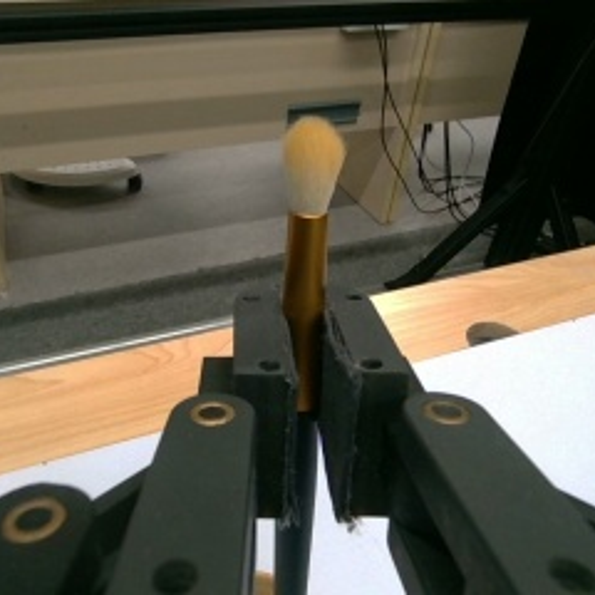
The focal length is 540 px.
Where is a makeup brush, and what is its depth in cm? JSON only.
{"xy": [313, 147], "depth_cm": 8.9}
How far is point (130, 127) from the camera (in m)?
1.254
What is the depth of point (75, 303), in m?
1.352
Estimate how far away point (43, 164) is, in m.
1.244
